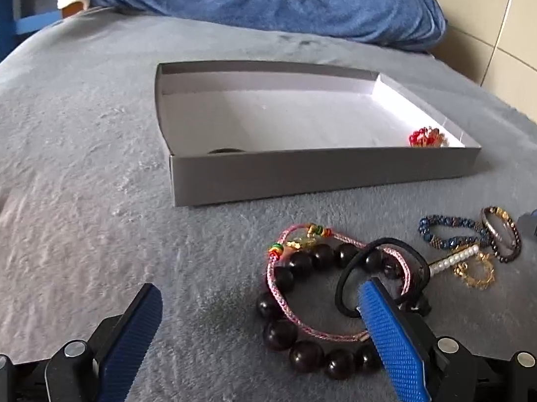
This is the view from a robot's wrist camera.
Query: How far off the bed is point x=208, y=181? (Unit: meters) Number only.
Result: 0.020
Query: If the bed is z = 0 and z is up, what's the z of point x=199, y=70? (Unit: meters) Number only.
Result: 0.025
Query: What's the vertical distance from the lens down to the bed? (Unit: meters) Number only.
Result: 0.124
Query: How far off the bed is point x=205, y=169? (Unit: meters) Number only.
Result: 0.029
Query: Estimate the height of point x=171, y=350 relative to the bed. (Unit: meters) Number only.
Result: 0.000
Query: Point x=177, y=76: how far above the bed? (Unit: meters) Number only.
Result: 0.020
